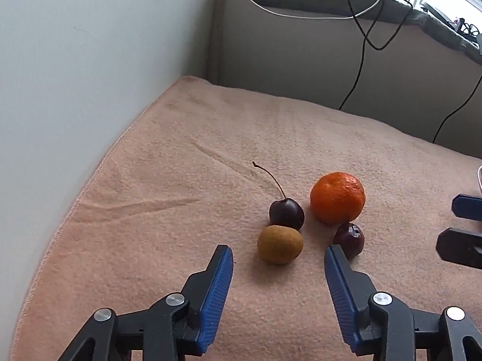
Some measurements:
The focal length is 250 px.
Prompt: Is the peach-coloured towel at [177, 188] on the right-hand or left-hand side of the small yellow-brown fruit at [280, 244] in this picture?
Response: left

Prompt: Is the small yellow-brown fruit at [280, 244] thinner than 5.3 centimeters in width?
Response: Yes

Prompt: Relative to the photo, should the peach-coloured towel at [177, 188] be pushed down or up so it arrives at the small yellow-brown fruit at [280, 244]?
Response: down

